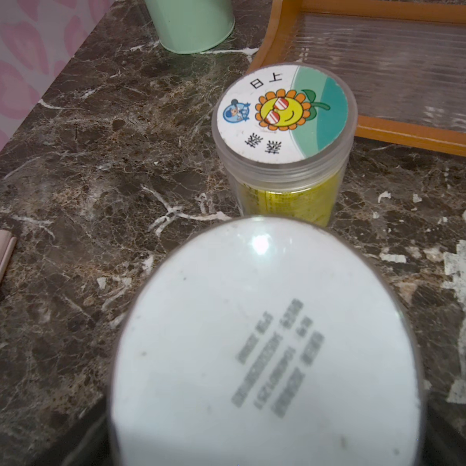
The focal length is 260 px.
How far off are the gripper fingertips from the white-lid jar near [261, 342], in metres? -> 0.037 metres.
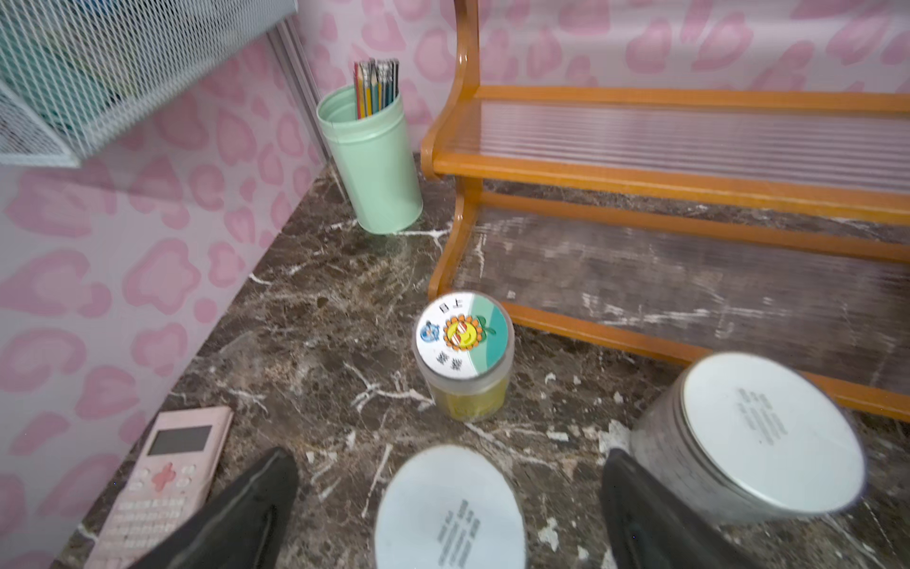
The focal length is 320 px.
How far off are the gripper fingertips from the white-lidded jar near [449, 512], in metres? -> 0.095 metres.
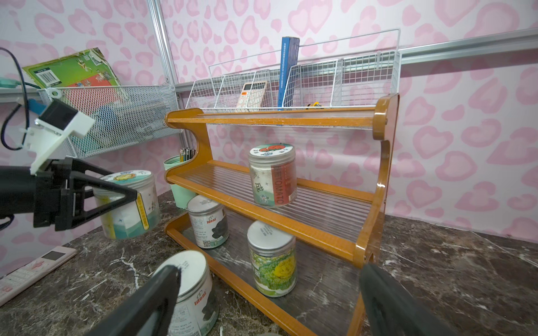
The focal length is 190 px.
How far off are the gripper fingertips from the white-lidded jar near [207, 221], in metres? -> 0.366 metres.
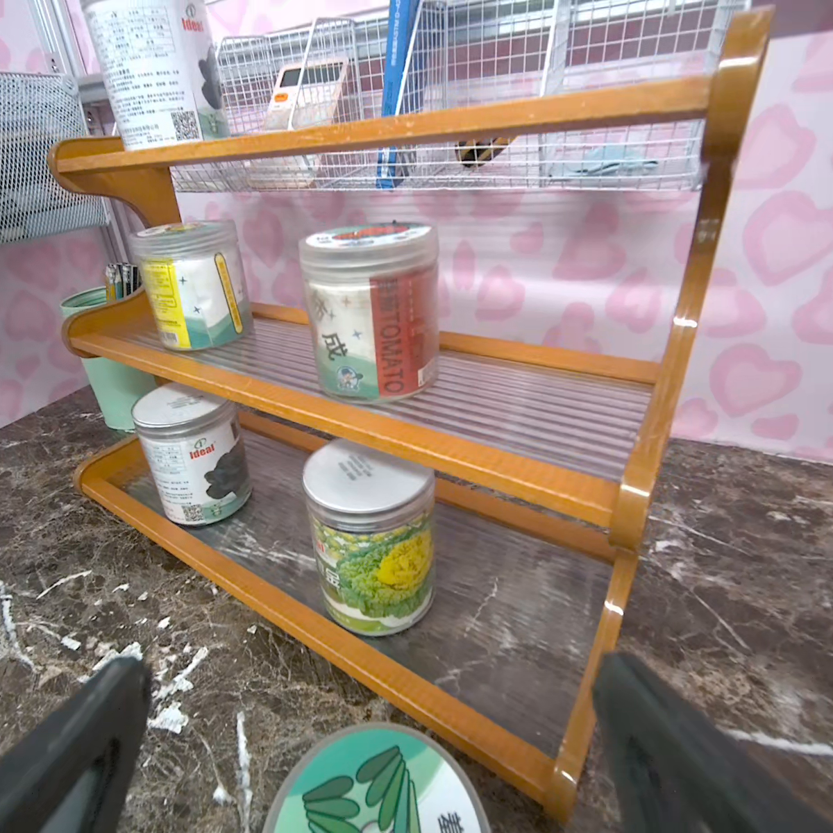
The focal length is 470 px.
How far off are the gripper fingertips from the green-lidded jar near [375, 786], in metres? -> 0.119 metres.
